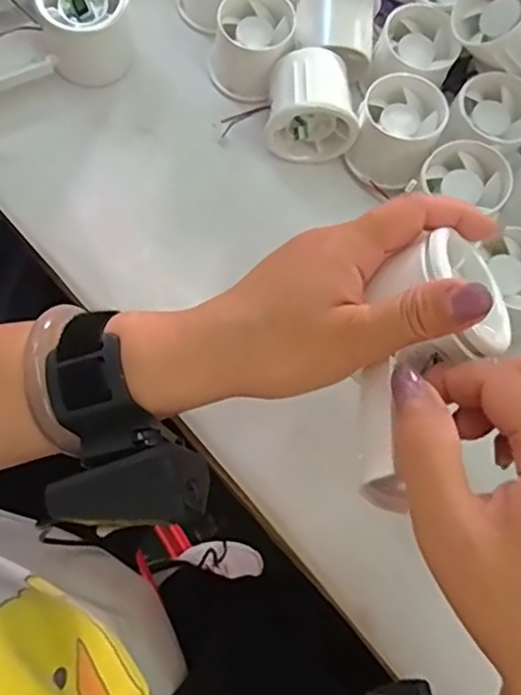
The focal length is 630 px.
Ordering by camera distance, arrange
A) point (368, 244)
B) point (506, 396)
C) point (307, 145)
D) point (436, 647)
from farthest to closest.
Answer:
point (307, 145), point (436, 647), point (368, 244), point (506, 396)

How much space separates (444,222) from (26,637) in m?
0.254

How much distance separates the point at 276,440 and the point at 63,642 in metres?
0.149

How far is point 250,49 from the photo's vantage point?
0.387m

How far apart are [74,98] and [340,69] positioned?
180mm

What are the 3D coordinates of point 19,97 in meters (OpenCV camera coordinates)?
(-0.165, -0.171, 0.406)

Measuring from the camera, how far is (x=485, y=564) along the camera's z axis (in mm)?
214

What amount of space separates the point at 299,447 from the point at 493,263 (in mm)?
158

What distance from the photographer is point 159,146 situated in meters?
0.411

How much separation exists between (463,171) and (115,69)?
241 millimetres

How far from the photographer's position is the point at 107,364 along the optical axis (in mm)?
261

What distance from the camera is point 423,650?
368 mm

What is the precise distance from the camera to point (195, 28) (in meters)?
0.432

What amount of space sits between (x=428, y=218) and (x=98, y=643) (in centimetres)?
26.3

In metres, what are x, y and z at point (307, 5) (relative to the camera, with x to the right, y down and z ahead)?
(0.031, -0.227, 0.399)

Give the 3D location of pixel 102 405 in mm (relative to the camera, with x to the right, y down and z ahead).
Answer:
(-67, 24, 266)

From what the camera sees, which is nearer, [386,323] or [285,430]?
[386,323]

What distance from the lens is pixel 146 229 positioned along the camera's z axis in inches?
15.73

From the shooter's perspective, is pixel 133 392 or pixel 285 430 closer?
pixel 133 392

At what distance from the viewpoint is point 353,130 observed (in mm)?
391

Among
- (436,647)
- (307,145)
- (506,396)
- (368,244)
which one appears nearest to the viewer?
(506,396)

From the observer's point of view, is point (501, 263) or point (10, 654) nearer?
point (10, 654)

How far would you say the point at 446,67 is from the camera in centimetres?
40.3
